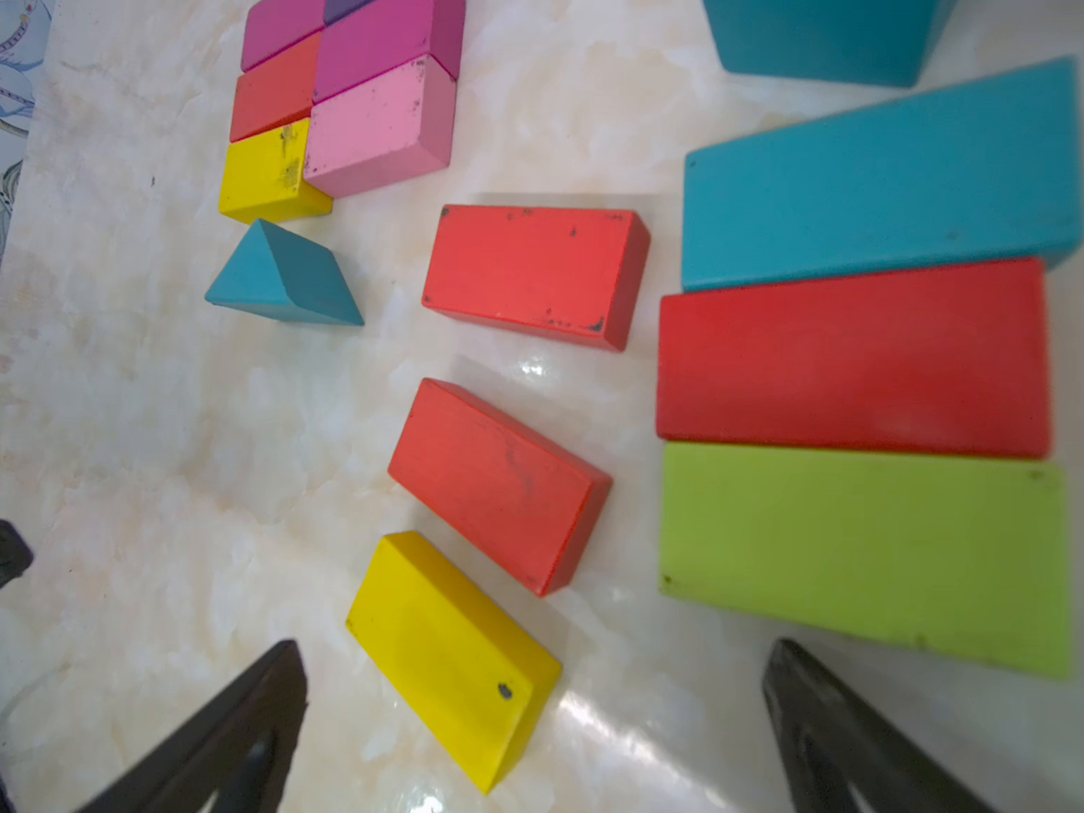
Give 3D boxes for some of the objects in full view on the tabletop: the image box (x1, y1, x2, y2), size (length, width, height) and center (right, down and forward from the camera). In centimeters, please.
- yellow wooden block: [346, 532, 561, 793], [6.0, 3.1, 1.7], [-2.4, 6.0, 13.0] cm

